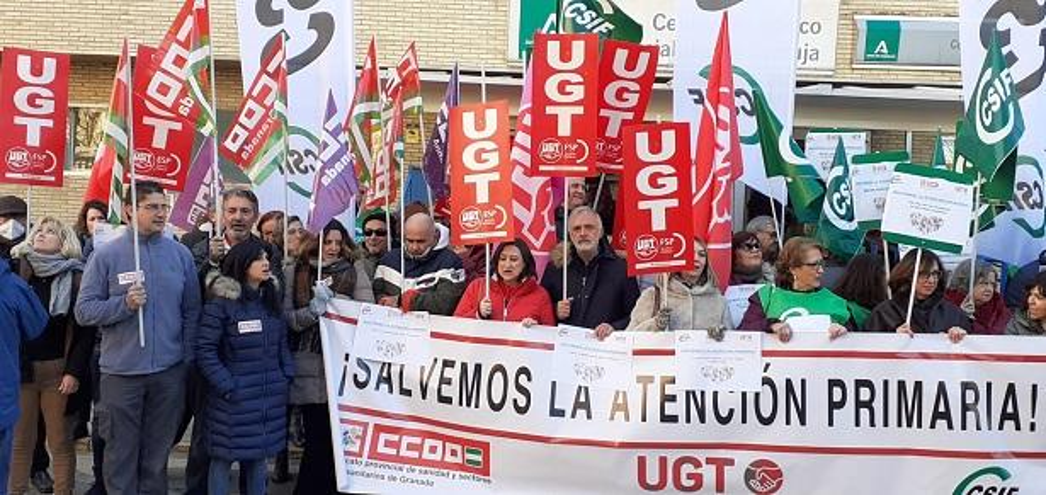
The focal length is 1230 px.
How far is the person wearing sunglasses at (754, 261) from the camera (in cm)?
752.7
